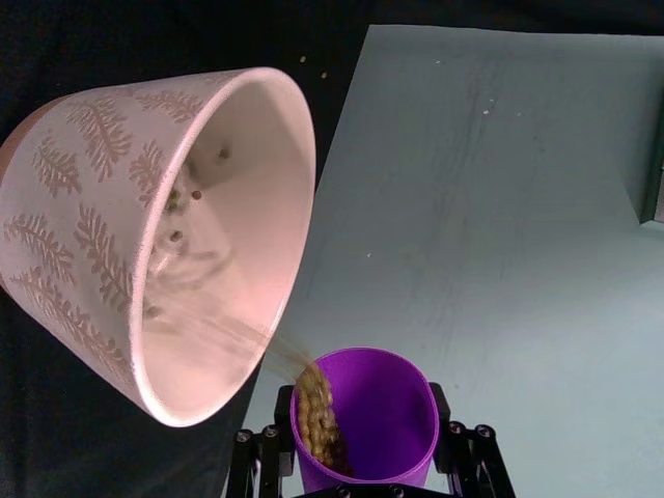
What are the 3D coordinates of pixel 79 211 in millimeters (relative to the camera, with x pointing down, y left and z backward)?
(-10, 66, -107)

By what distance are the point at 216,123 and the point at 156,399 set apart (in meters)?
0.116

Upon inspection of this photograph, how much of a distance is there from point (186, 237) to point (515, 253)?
25.08 inches

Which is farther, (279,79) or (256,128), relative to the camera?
(256,128)

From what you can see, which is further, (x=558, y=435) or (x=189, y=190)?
(x=558, y=435)

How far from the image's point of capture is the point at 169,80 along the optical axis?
13.0 cm

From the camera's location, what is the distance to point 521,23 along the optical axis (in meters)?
0.699

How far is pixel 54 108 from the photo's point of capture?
13.5 centimetres

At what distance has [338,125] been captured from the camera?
813 mm

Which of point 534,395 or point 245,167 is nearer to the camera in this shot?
point 245,167

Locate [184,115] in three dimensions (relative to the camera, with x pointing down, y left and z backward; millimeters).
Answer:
(-35, 38, -106)

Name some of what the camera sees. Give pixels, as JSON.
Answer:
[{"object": "cup", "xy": [389, 410]}]

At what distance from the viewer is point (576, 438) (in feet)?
2.117

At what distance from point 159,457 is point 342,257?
50.7 centimetres

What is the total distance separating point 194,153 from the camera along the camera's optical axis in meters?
0.198

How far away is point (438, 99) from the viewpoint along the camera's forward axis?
0.789 m

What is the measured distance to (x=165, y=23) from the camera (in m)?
0.206

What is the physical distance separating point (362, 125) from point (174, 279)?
66.8cm
